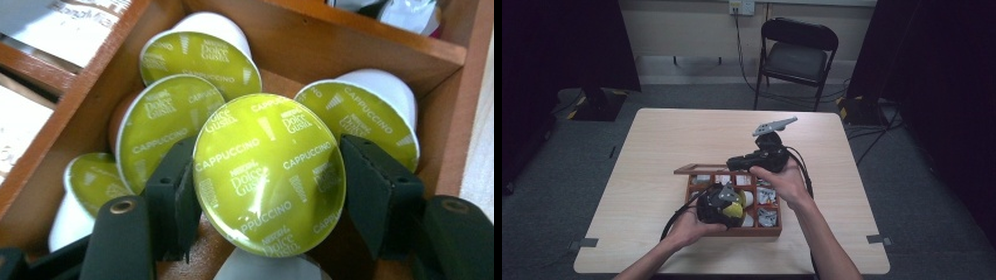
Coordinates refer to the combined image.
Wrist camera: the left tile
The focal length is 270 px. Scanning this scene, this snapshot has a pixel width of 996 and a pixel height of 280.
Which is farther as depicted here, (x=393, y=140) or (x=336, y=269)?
(x=336, y=269)

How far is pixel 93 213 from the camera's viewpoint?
0.274ft

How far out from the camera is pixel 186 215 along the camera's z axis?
0.074 m

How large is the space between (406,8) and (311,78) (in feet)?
0.169

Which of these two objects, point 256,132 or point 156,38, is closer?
point 256,132

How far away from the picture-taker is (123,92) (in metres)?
0.114

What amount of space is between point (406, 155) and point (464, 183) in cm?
6.4

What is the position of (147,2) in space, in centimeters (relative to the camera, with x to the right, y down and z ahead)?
(-4.1, -5.6, 11.0)

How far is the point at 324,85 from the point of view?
0.101 meters

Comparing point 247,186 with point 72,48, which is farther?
point 72,48

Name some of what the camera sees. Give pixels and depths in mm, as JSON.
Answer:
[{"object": "green cappuccino capsule", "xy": [269, 172], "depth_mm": 78}]

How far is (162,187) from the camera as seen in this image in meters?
0.066

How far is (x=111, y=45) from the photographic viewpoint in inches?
4.07

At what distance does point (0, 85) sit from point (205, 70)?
0.277 ft

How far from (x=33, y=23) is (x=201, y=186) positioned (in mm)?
114

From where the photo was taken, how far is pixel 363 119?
0.099 m

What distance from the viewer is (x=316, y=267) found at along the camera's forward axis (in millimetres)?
82

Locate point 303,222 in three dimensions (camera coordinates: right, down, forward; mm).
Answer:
(16, 23, 77)
